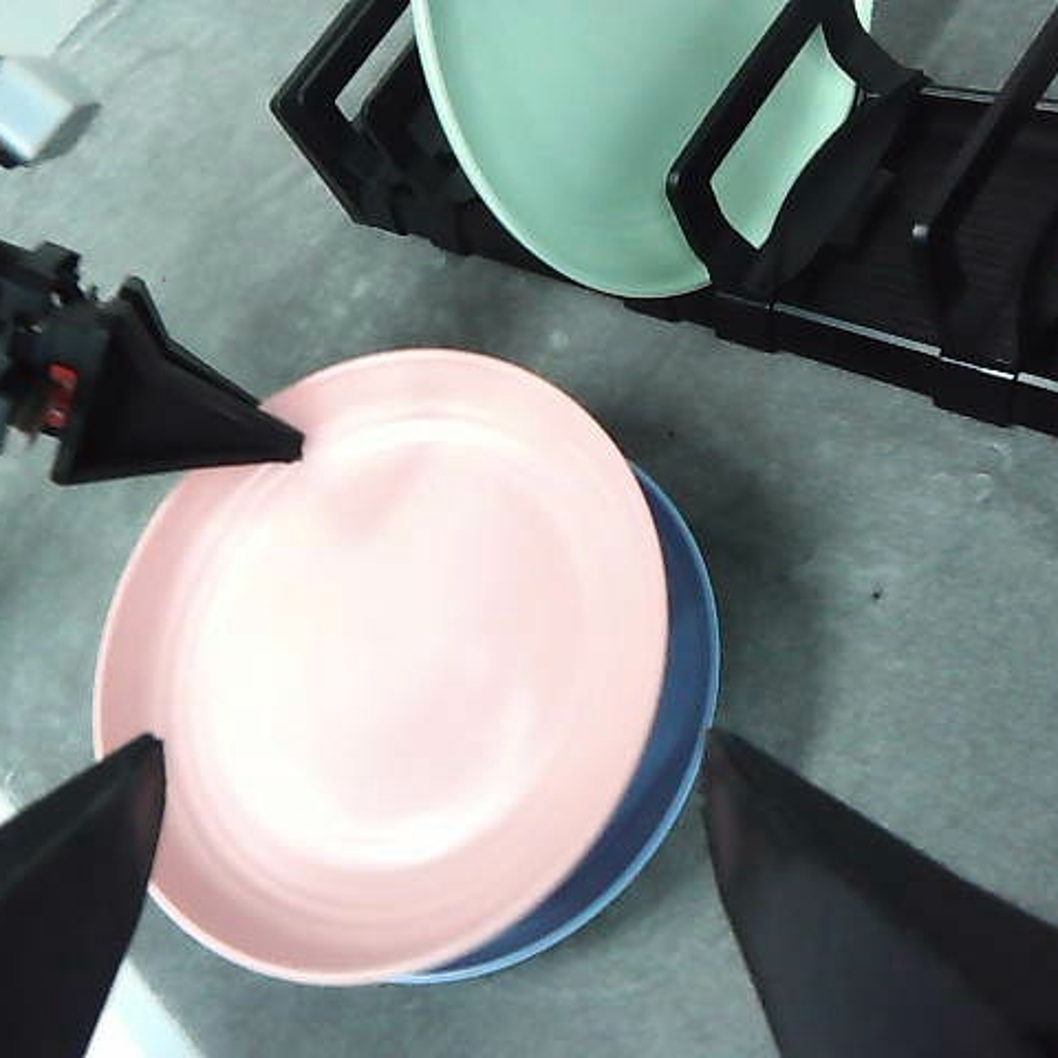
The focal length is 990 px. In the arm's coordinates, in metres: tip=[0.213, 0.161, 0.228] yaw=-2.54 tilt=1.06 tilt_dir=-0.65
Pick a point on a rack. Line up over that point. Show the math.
Rack: pixel (937, 254)
Where the gripper would land: (796, 1015)
Gap right in the picture: about 0.090 m
Gap up in the picture: about 0.180 m
Picture right, in the arm's axes = (cos(yaw), sin(yaw)) = (cos(-2.54), sin(-2.54)) = (-0.824, -0.566)
Picture up, in the arm's axes = (-sin(yaw), cos(yaw)) = (0.566, -0.824)
Move = gap right * picture right + gap up * picture up = 0.090 * (-0.824, -0.566) + 0.180 * (0.566, -0.824) = (0.028, -0.199) m
New position = tip + move = (0.213, 0.161) + (0.028, -0.199) = (0.241, -0.038) m
Distance to move = sqrt(0.028^2 + (-0.199)^2) = 0.201 m
Lined up before moving (within 0.02 m)? 0.201 >= 0.02, so no
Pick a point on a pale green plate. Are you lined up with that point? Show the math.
Pale green plate: pixel (571, 100)
Where the gripper would land: (796, 1015)
Gap right in the picture: about 0.001 m
Gap up in the picture: about 0.267 m
Picture right, in the arm's axes = (cos(yaw), sin(yaw)) = (cos(-2.54), sin(-2.54)) = (-0.824, -0.566)
Picture up, in the arm's axes = (-sin(yaw), cos(yaw)) = (0.566, -0.824)
Move = gap right * picture right + gap up * picture up = 0.001 * (-0.824, -0.566) + 0.267 * (0.566, -0.824) = (0.150, -0.221) m
New position = tip + move = (0.213, 0.161) + (0.150, -0.221) = (0.363, -0.060) m
Distance to move = sqrt(0.150^2 + (-0.221)^2) = 0.267 m
Lined up (within 0.02 m)? 0.267 >= 0.02, so no
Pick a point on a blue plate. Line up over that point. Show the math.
Blue plate: pixel (668, 765)
Where the gripper would land: (796, 1015)
Gap right in the picture: about -0.020 m
Gap up in the picture: about 0.066 m
Picture right, in the arm's axes = (cos(yaw), sin(yaw)) = (cos(-2.54), sin(-2.54)) = (-0.824, -0.566)
Picture up, in the arm's axes = (-sin(yaw), cos(yaw)) = (0.566, -0.824)
Move = gap right * picture right + gap up * picture up = -0.020 * (-0.824, -0.566) + 0.066 * (0.566, -0.824) = (0.054, -0.043) m
New position = tip + move = (0.213, 0.161) + (0.054, -0.043) = (0.267, 0.118) m
Distance to move = sqrt(0.054^2 + (-0.043)^2) = 0.069 m
Lined up before moving (within 0.02 m)? 0.069 >= 0.02, so no
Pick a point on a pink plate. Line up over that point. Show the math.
Pink plate: pixel (391, 644)
Where the gripper would land: (796, 1015)
Gap right in the picture: about -0.101 m
Gap up in the picture: about 0.113 m
Picture right, in the arm's axes = (cos(yaw), sin(yaw)) = (cos(-2.54), sin(-2.54)) = (-0.824, -0.566)
Picture up, in the arm's axes = (-sin(yaw), cos(yaw)) = (0.566, -0.824)
Move = gap right * picture right + gap up * picture up = -0.101 * (-0.824, -0.566) + 0.113 * (0.566, -0.824) = (0.147, -0.036) m
New position = tip + move = (0.213, 0.161) + (0.147, -0.036) = (0.360, 0.125) m
Distance to move = sqrt(0.147^2 + (-0.036)^2) = 0.151 m
Lined up before moving (within 0.02 m)? 0.151 >= 0.02, so no
